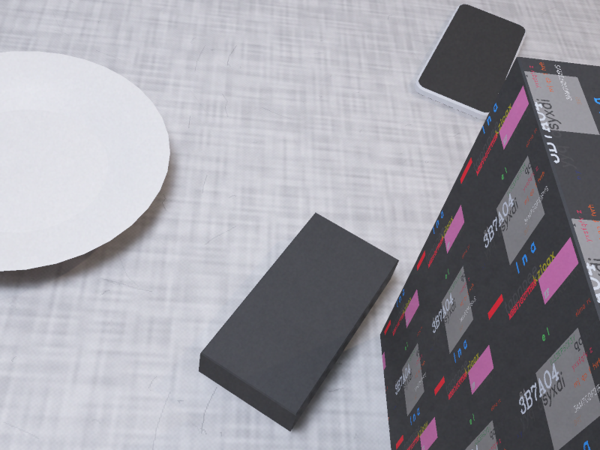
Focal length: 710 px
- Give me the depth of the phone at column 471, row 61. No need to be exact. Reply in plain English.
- The camera sees the phone at column 471, row 61 at a depth of 0.66 m.
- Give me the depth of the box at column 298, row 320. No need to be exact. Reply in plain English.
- The camera sees the box at column 298, row 320 at a depth of 0.44 m.
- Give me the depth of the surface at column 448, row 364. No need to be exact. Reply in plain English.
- The camera sees the surface at column 448, row 364 at a depth of 0.34 m.
